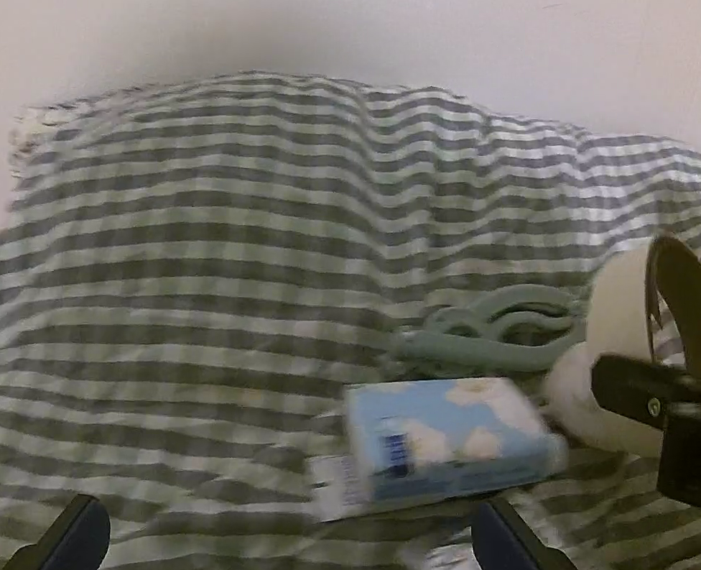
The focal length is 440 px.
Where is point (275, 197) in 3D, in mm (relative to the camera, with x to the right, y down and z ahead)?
(-36, -44, 217)

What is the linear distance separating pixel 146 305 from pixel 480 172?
20.8 cm

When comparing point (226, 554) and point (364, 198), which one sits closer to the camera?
point (226, 554)

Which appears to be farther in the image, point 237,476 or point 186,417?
point 186,417

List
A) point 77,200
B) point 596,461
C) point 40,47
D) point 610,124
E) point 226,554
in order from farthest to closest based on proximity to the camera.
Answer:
point 610,124, point 40,47, point 77,200, point 596,461, point 226,554

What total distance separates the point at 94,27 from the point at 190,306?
0.265 meters

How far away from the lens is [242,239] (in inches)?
8.08

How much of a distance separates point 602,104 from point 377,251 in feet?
0.948

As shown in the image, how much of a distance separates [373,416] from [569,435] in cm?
9.7

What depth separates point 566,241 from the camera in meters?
0.249

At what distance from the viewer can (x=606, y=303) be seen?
14.1 cm

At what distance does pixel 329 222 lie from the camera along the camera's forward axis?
22.0cm

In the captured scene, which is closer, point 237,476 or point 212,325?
point 237,476

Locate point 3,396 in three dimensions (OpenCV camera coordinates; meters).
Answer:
(-0.161, 0.045, 0.155)

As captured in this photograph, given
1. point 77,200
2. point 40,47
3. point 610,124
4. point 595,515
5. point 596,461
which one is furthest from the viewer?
point 610,124

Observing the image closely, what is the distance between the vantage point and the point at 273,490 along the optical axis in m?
0.144

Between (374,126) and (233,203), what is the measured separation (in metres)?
0.119

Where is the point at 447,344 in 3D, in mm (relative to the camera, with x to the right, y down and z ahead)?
(45, 26, 200)

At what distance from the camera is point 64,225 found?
19.4 centimetres

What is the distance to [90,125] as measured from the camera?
243 millimetres

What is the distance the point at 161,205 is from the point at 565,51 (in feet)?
1.096

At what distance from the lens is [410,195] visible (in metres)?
0.250

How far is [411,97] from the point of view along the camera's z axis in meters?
0.289
